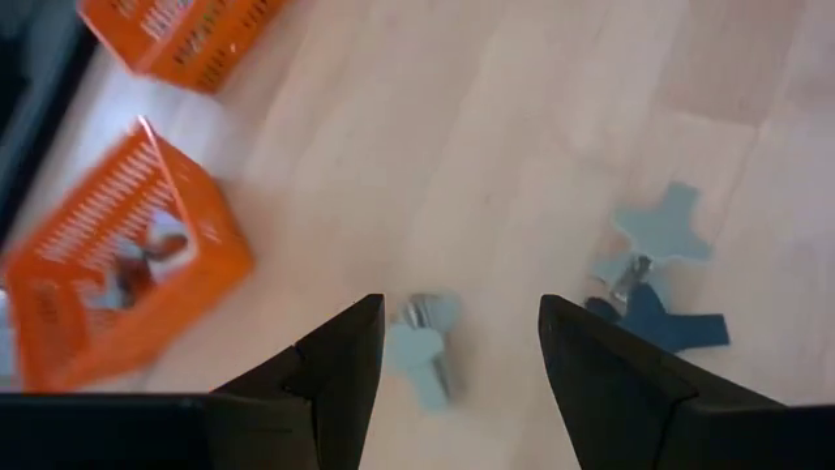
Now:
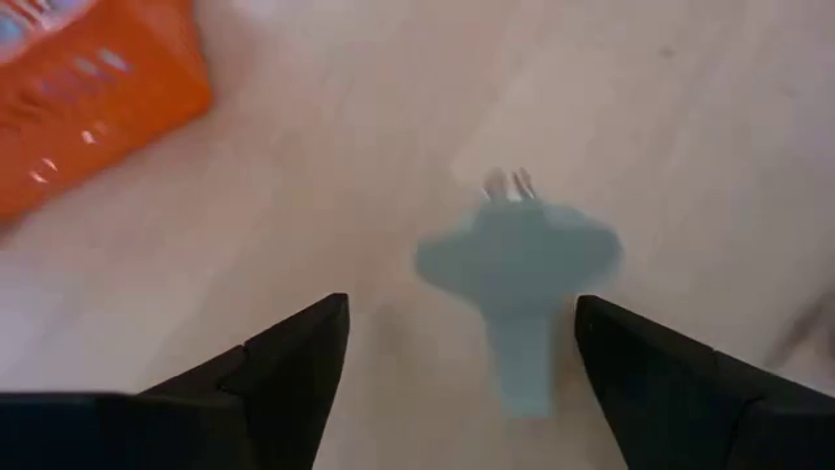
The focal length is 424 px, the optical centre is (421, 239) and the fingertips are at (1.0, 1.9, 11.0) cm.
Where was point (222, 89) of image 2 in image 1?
[257, 253]
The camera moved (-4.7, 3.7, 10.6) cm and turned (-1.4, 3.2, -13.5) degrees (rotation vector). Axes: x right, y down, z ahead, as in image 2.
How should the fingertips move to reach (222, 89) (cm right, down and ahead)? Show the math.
Match in image 1: (257, 253)
Lens distortion: small
Without the rotation = (257, 253) rotated by (1.4, -3.2, 13.5) degrees = (232, 201)
Shift in y = 201 - 89 = 112 px
Pixels from centre = 201 - 239 = -38 px
Depth = (focal length * move down - pixels from centre * move ahead) / shift = (424 * 3.7 - (-38) * 10.6) / 112 = (1568.8 - (-402.8)) / 112 = 1971.6 / 112 = 17.6 cm
Right of the camera: about -8.4 cm
Down from the camera: about -6.3 cm
From the fingertips = (right, down, depth) - fingertips = (-8.4, -6.3, 17.6) - (1.0, 1.9, 11.0) = (-9.4, -8.2, 6.6) cm
Is that point where the fingertips would close? no
